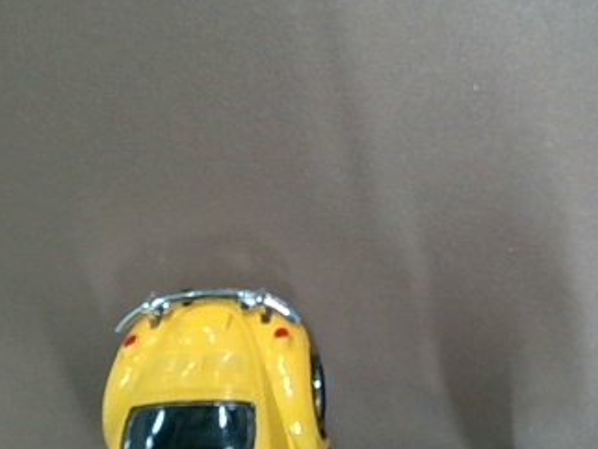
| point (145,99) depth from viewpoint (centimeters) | 16.6 |
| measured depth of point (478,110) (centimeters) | 15.5 |
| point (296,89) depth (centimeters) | 16.1 |
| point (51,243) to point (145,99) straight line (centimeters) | 4.1 |
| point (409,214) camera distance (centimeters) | 16.0 |
